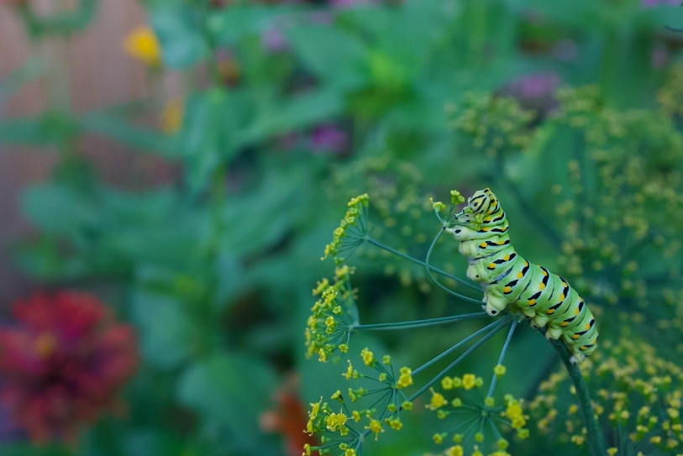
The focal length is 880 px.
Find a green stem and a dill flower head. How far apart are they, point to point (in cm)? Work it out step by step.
Green stem: at (419, 322), depth ≈ 21.0 cm
Dill flower head: at (332, 316), depth ≈ 21.4 cm
Offset across the image ≈ 2.1 cm
Depth offset = 21.4 − 21.0 = 0.4 cm
Total distance = √(offset across the image² + depth offset²) = √(2.1² + 0.4²) = 2.1 cm
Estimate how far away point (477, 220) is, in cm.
20.0
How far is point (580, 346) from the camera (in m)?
0.215
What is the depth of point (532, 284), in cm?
20.4
